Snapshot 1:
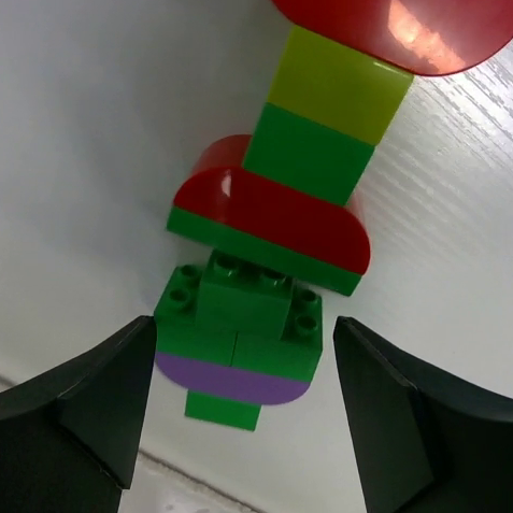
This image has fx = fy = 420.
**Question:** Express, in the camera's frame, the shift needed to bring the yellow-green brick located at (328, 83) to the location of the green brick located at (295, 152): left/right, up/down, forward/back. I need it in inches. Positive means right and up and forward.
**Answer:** -0.3, -0.6, 0.4

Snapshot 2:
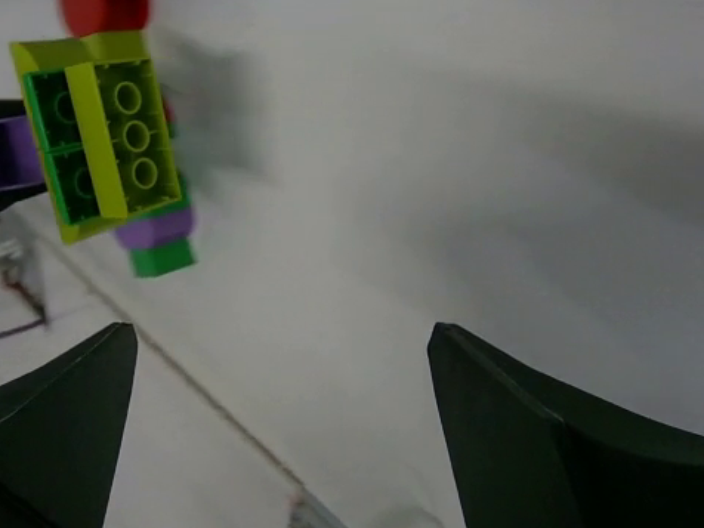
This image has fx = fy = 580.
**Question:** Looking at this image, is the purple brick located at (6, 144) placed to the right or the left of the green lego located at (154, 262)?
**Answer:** left

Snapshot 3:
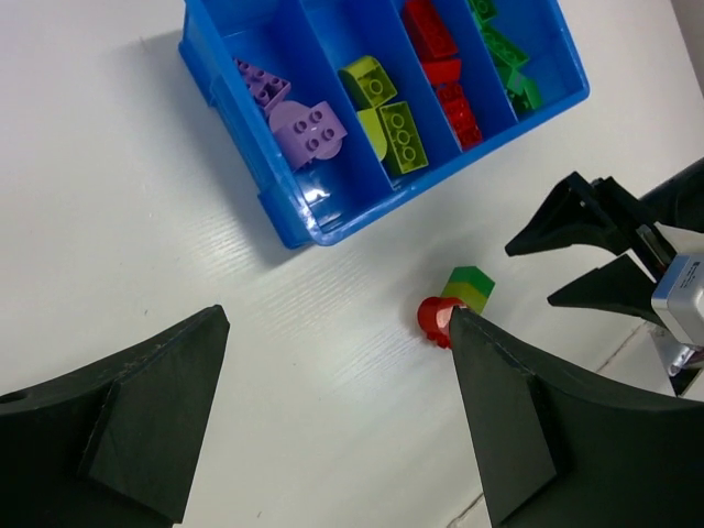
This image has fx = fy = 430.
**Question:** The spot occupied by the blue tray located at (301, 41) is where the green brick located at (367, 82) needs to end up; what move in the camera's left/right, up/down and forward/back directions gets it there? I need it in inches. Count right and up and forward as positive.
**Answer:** -2.2, 0.4, -2.1

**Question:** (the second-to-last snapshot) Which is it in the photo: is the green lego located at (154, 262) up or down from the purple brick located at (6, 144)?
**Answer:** down

